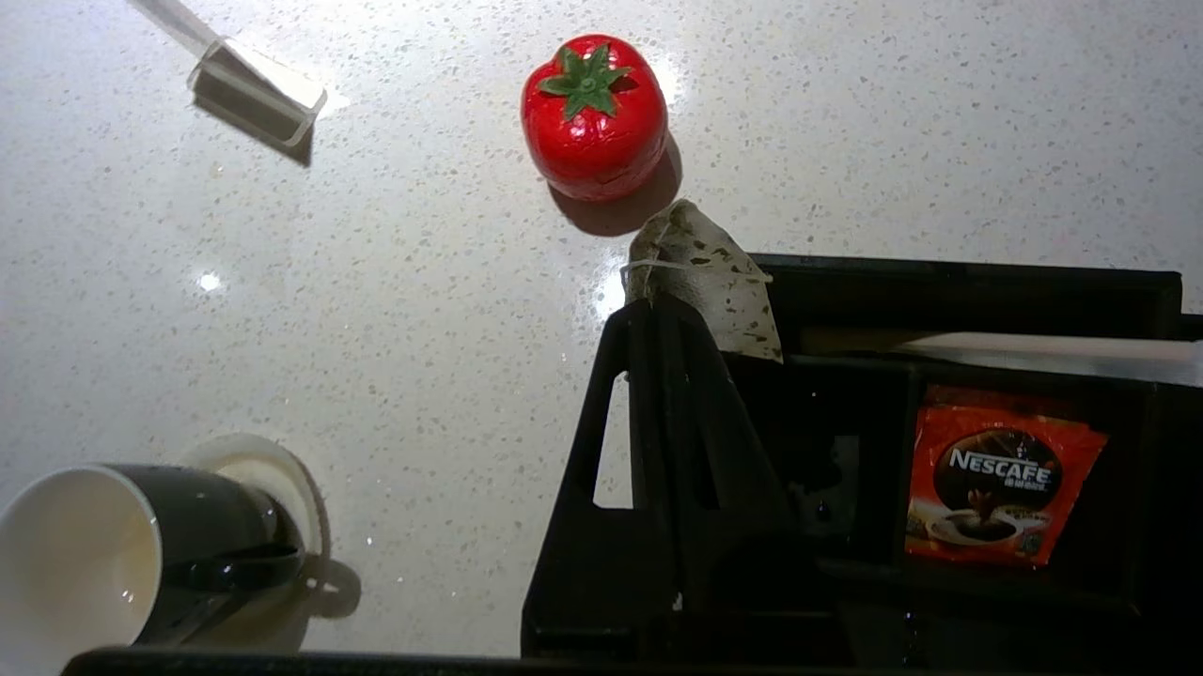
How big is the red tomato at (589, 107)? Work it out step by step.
Physical size ≈ 7.5 cm
Edges: (564, 44), (625, 195)
Size in the image = √((625 - 564)² + (195 - 44)²) = 163 px
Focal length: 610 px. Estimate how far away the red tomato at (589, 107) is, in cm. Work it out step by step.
Depth = focal length · physical size / size in the image = 610 · 7.5 / 163 = 28.1 cm
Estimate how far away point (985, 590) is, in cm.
22.4
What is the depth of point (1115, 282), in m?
0.21
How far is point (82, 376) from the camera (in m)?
0.36
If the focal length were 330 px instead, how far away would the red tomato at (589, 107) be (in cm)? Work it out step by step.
Depth = focal length · physical size / size in the image = 330 · 7.5 / 163 = 15.2 cm
